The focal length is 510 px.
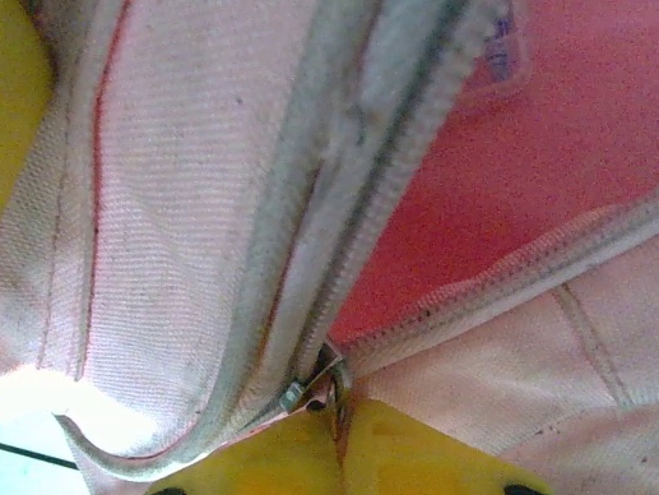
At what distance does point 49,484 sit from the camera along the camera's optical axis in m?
0.290

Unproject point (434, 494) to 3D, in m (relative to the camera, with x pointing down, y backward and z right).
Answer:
(0.035, -0.072, 0.015)

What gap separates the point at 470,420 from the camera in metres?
0.124

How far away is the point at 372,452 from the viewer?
7.2 cm

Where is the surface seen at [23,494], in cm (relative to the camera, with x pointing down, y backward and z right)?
(14.7, -29.7, -18.3)

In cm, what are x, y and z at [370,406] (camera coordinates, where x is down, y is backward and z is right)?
(2.8, -8.8, 0.7)

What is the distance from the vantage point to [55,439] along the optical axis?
29.2 centimetres

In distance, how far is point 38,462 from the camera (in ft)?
0.966

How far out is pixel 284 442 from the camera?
3.01 inches

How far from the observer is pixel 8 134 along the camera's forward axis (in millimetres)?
66

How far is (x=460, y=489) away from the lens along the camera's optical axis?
6.5cm

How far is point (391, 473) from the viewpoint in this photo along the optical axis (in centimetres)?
7.1

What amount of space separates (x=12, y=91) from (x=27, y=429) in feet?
0.996
